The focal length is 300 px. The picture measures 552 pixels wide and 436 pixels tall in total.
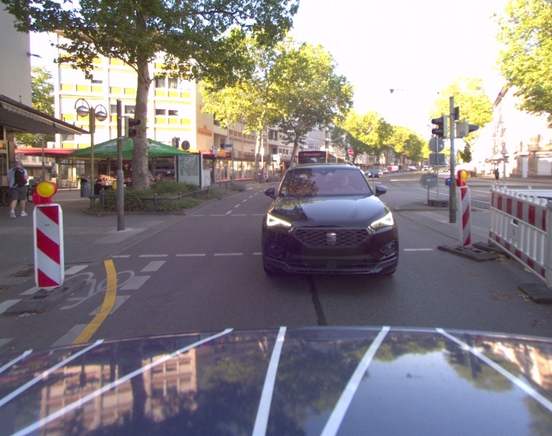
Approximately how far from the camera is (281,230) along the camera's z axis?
3.94 meters

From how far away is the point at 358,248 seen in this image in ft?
11.5

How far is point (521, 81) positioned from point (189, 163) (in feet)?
102

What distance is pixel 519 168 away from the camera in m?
42.9

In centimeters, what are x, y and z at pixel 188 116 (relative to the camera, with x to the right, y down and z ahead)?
(-926, -1078, 3130)

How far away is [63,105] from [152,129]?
26.0ft

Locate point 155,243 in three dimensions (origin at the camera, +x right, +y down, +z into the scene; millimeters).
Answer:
(-2830, 572, 7387)

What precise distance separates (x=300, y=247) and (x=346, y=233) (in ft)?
1.91

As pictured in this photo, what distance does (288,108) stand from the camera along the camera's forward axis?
29.1 m

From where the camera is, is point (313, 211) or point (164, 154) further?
point (164, 154)

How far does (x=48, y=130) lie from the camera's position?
14942 mm

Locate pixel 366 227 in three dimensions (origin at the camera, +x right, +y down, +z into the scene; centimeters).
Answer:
(110, 11, 373)

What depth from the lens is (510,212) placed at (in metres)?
4.50

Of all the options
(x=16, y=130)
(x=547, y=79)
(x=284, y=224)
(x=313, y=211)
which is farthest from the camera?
(x=547, y=79)

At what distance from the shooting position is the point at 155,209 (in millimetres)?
10623

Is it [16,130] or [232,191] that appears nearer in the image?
[16,130]

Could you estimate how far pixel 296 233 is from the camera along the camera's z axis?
149 inches

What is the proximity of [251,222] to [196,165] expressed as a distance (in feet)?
27.4

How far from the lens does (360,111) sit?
75637 millimetres

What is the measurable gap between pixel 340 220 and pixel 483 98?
2315 inches

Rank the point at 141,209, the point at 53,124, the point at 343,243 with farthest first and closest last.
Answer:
the point at 53,124
the point at 141,209
the point at 343,243

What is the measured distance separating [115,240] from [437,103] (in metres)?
63.2

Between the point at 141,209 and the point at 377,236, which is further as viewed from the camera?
the point at 141,209
